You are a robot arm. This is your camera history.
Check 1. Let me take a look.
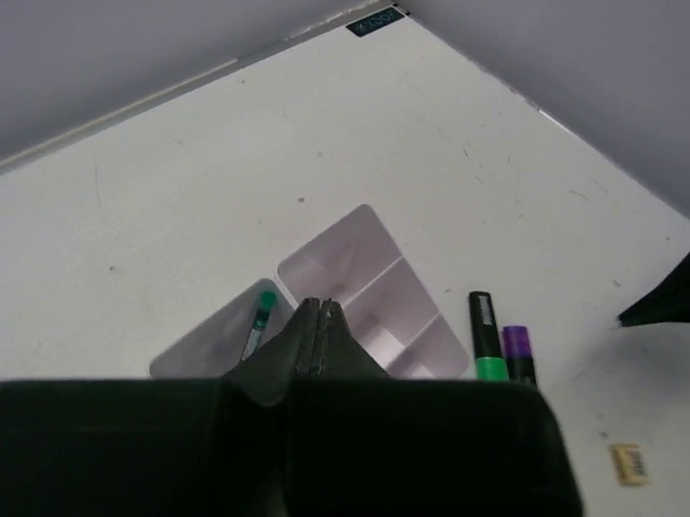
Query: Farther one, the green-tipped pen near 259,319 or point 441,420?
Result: green-tipped pen near 259,319
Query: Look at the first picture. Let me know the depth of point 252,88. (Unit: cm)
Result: 55.0
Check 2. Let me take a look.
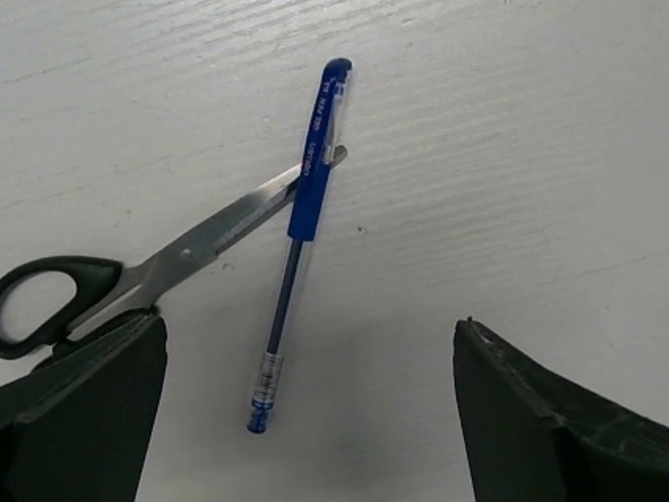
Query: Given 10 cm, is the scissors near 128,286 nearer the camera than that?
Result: No.
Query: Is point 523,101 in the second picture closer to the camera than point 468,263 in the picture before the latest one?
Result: Yes.
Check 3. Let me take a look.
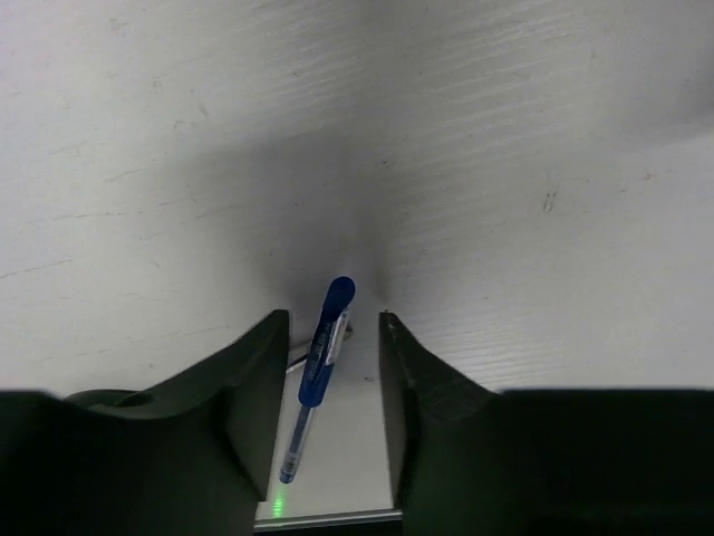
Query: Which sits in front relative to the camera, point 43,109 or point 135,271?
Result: point 43,109
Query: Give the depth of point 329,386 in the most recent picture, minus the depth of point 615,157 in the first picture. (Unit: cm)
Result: -44.3
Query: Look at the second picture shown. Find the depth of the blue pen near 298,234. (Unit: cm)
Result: 22.9
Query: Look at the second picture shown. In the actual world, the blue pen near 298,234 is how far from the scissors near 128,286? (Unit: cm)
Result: 7.1
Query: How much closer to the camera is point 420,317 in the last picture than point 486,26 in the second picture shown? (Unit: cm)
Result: 6.5
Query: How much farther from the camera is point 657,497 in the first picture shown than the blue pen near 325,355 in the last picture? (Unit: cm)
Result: 22.1
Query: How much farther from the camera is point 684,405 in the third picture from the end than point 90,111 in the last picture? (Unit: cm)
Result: 31.4
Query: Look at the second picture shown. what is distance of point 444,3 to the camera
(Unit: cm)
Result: 22.0
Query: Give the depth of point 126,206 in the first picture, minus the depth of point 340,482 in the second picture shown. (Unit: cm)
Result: 17.6
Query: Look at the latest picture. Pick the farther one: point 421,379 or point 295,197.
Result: point 295,197
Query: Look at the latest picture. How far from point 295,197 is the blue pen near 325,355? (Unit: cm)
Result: 6.0
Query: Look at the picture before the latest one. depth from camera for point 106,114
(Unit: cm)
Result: 22.7
